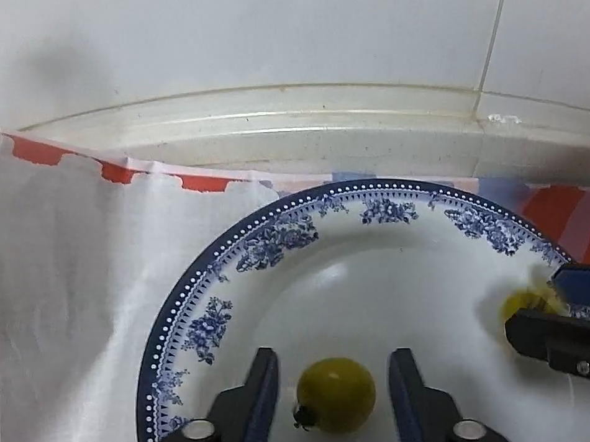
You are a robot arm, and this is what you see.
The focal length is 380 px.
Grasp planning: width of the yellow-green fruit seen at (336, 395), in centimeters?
2.7 cm
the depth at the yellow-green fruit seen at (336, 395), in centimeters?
11.7 cm
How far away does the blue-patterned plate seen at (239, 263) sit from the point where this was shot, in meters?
0.172 m
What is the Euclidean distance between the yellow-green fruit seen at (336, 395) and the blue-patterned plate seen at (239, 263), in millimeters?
82 mm
